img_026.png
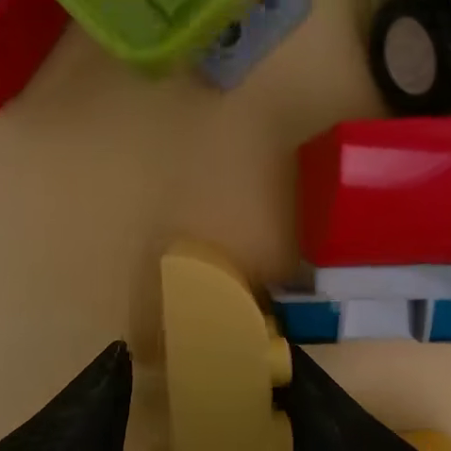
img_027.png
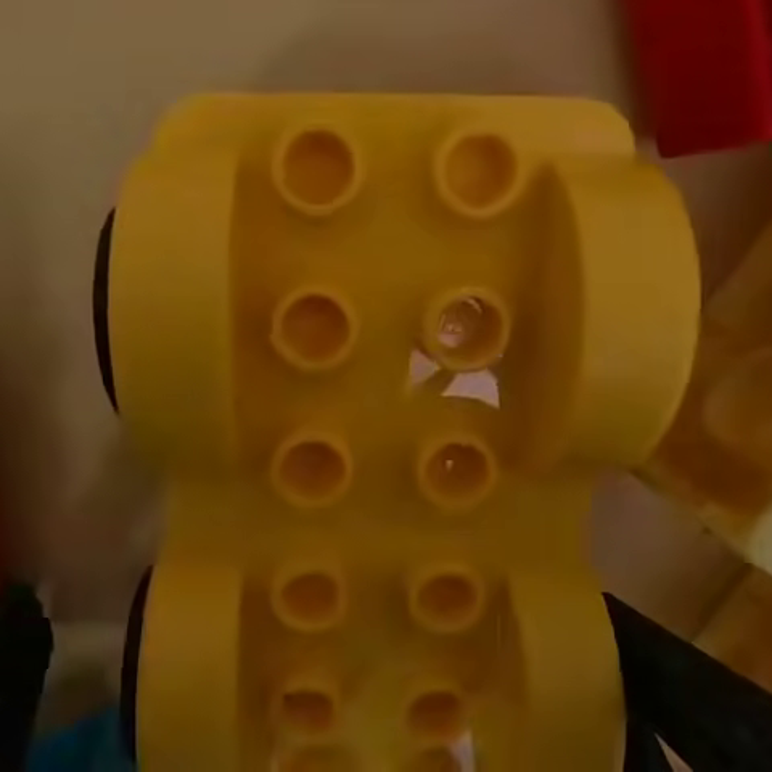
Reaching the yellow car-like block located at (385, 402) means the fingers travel 0.010 m right, 0.041 m up and 0.007 m back.
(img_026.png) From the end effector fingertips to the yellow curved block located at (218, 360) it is 0.020 m.
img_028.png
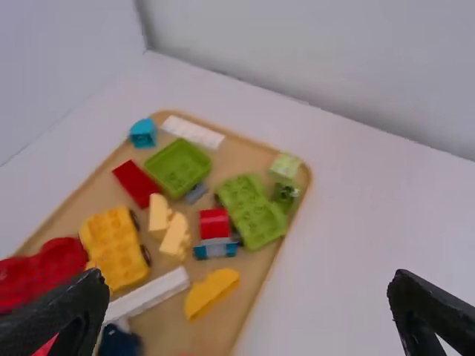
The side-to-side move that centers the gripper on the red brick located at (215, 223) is 0.033 m left.
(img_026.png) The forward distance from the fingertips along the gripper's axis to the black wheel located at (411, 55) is 0.018 m.
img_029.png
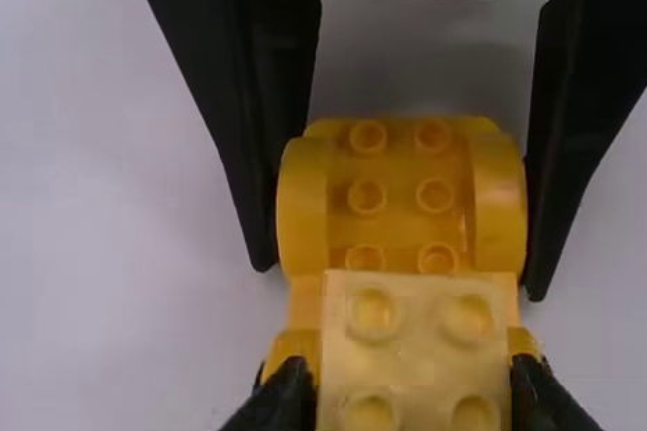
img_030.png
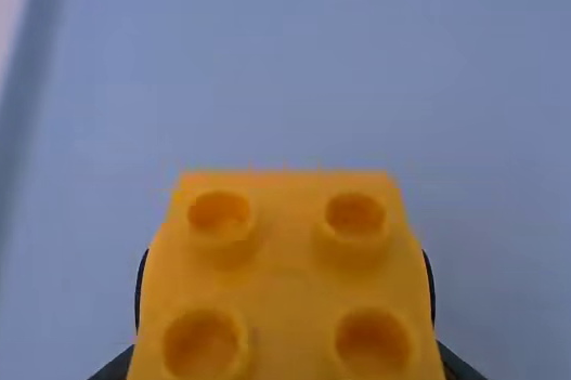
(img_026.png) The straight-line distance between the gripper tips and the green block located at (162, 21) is 0.080 m.
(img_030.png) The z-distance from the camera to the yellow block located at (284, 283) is 0.070 m.
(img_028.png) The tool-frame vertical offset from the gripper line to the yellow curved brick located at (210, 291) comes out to 0.150 m down.
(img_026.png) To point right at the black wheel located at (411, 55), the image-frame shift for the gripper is up.
